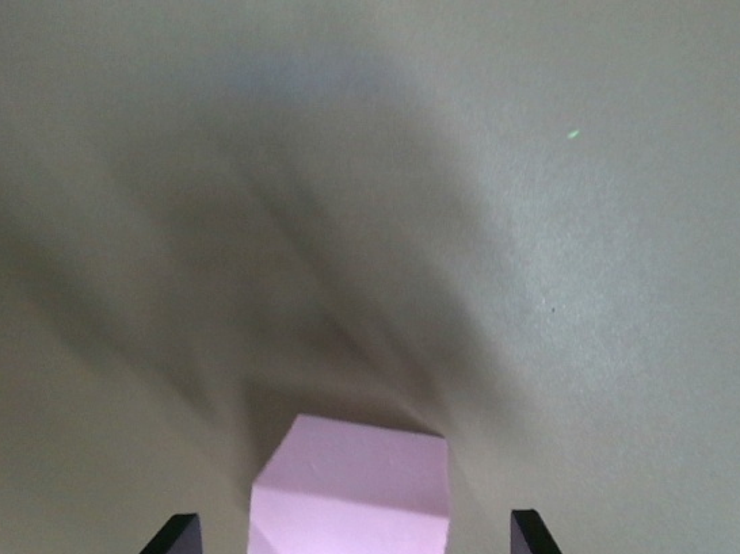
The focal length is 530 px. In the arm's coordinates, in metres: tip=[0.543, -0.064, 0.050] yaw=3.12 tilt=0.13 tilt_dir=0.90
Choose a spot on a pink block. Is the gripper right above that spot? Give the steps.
Pink block: at (347, 541)
Going straight down, the gripper lands at: (357, 517)
Error right in the picture ≈ -0.003 m
Error up in the picture ≈ -0.005 m
Picture right, in the arm's axes = (cos(yaw), sin(yaw)) = (cos(3.12), sin(3.12)) = (-1.000, 0.022)
Picture up, in the arm's axes = (-sin(yaw), cos(yaw)) = (-0.022, -1.000)
Move = error right × picture right + error up × picture up = -0.003 × (-1.000, 0.022) + (-0.005) × (-0.022, -1.000) = (0.003, 0.005) m
Goal = tip + move = (0.543, -0.064) + (0.003, 0.005) = (0.546, -0.059) m
Distance to move = √(0.003² + 0.005²) = 0.006 m
Lined up (within 0.02 m)? 0.006 < 0.02, so yes
